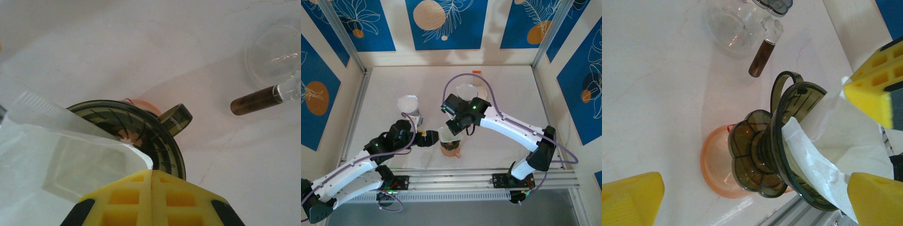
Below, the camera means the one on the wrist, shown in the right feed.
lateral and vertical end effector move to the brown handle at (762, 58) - 1 centimetre right; 2 centimetres up
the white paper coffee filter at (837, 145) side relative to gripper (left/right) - right
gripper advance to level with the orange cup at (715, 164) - 13 centimetres
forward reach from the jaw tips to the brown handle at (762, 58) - 23 centimetres
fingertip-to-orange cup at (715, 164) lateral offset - 5 centimetres left
